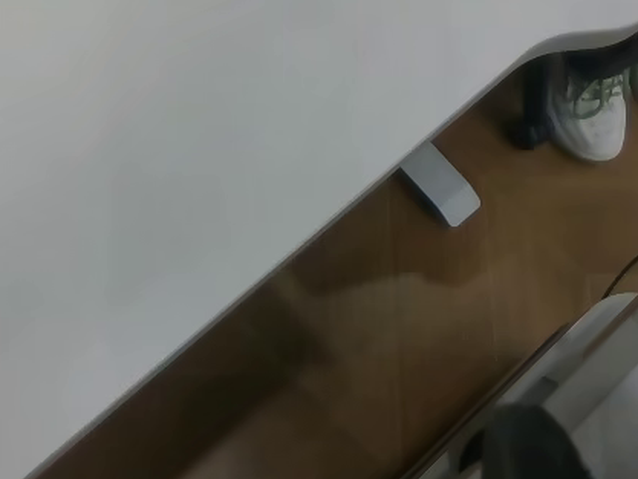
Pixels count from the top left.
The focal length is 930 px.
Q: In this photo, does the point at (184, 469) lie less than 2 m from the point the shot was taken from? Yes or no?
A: Yes
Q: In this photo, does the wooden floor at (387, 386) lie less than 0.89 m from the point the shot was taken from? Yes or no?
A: No
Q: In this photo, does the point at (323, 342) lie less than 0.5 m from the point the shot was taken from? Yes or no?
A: No
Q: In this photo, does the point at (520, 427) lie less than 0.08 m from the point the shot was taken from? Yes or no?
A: No
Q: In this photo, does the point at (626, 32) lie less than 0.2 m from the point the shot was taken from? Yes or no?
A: No
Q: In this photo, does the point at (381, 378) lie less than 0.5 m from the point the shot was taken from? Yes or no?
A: No
